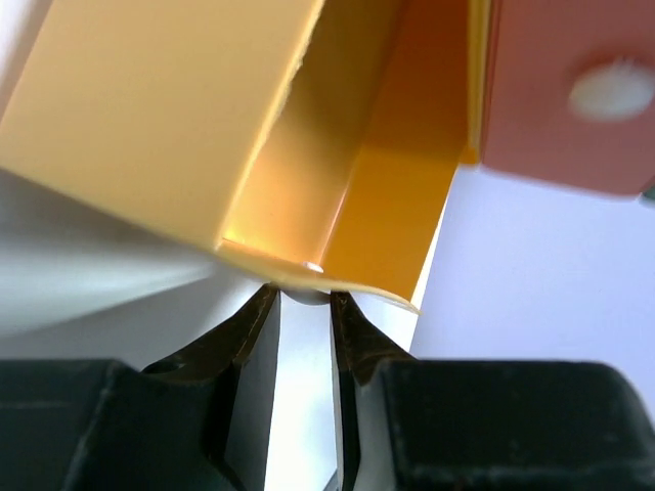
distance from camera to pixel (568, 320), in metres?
Roughly 0.750 metres.
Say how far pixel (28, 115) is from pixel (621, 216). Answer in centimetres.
Roughly 85.0 centimetres.
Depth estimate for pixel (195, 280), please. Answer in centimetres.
Roughly 14.5 centimetres.
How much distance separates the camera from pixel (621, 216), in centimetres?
Roughly 69.3 centimetres.
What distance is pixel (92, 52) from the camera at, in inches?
Roughly 2.8 inches.
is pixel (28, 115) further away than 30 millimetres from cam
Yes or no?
Yes.
